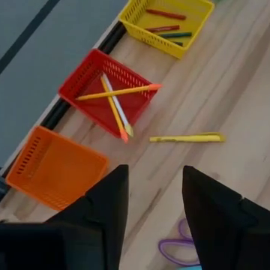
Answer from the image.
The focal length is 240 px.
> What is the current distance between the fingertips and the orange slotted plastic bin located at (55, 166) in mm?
Close to 393 mm.
